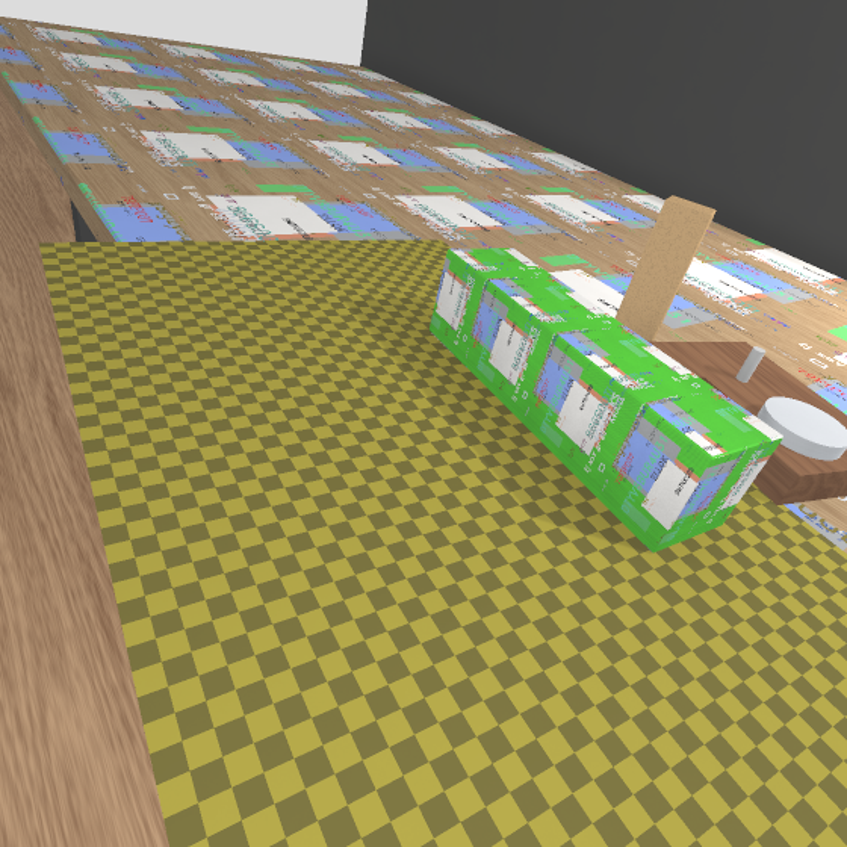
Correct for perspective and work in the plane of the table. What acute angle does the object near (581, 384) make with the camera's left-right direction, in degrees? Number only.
60

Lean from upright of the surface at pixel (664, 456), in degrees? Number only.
0

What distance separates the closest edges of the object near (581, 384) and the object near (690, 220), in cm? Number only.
7.2

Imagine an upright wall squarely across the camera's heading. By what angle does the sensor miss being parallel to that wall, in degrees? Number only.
35

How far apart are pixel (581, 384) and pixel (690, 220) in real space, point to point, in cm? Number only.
16.0

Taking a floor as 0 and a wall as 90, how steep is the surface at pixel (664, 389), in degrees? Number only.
0

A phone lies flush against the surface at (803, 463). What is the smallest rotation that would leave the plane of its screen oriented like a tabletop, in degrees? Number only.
1

